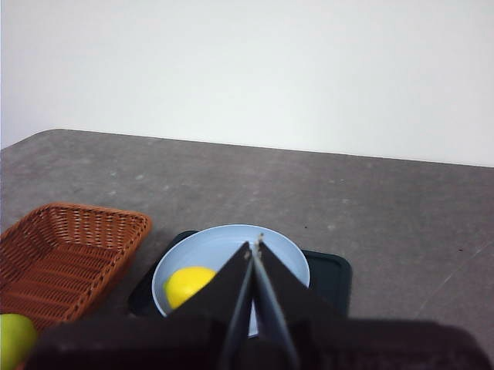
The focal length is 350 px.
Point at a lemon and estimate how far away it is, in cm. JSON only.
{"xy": [186, 281], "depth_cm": 39.4}
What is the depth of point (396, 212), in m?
0.598
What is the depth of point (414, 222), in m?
0.572
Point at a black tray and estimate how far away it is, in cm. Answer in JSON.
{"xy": [329, 269], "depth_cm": 48.0}
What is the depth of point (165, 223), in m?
0.592
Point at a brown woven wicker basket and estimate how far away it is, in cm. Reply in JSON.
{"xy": [65, 252], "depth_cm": 52.4}
